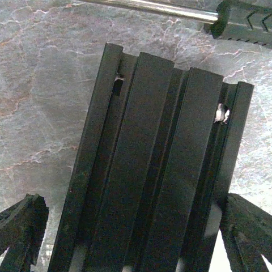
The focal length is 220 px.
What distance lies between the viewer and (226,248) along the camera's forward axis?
0.296ft

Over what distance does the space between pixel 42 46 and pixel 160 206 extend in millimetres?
84

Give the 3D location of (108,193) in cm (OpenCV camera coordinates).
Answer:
(-1.0, 2.0, 7.7)

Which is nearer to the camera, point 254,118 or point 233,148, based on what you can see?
point 233,148

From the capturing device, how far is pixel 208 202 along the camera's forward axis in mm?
83

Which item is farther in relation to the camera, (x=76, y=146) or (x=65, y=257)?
(x=76, y=146)

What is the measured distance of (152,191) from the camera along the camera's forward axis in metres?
0.082

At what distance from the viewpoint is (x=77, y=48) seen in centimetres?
9.9

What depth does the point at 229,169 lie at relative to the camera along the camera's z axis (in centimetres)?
8.4

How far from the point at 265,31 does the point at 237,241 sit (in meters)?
0.086

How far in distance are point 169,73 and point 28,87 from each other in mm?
63

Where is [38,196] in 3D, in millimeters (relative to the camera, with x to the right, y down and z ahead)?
(-44, 27, 98)

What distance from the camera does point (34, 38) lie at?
0.317 ft

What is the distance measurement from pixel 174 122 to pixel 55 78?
0.057 meters

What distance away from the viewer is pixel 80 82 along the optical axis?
0.329 feet

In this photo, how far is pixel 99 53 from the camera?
10.0 centimetres
